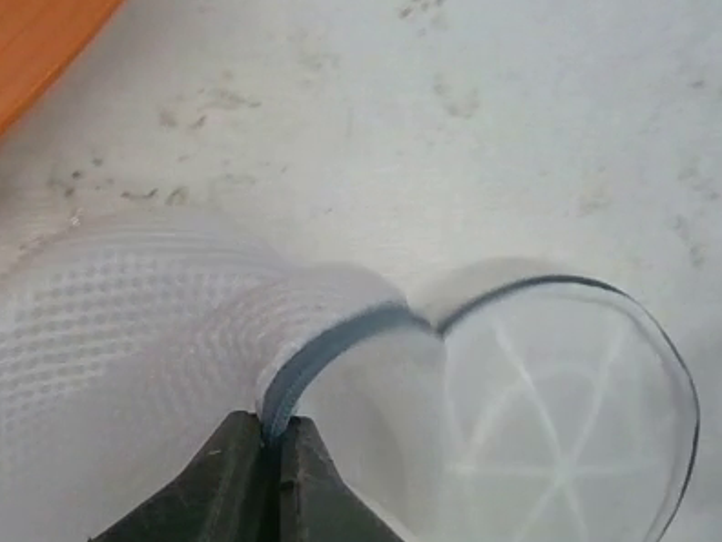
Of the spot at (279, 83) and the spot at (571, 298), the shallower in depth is the spot at (279, 83).
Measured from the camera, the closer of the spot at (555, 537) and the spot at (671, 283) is the spot at (555, 537).
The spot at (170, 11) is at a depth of 12.1 inches.
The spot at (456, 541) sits 13.0 inches from the camera.
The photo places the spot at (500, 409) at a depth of 13.4 inches.
